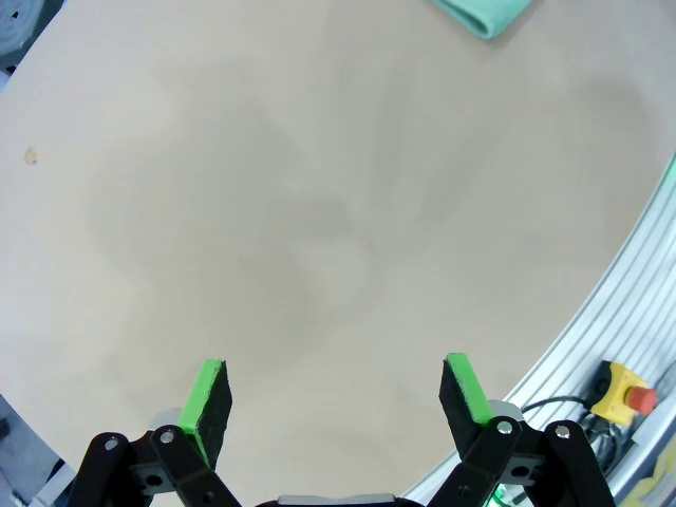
Give an estimate of the distance between the point at 605,223 and the point at 502,77.
A) 0.308 m
B) 0.095 m
C) 0.171 m
-> C)
Tell me the distance from the viewpoint to the point at 502,77.
A) 0.288 m
B) 0.606 m
-> A)
Distance from the point at 216,44 to the point at 214,317?
A) 0.979 m
B) 0.474 m
C) 0.229 m
D) 2.024 m
-> C)
Let me know the depth of the point at 214,317.
A) 0.444 m
B) 0.303 m
-> B)
what is distance of the point at 216,44 to the camera
A) 0.516 m
B) 0.276 m
-> B)
What distance separates the point at 135,252 from the point at 341,305?
A) 0.100 m
B) 0.179 m
-> B)
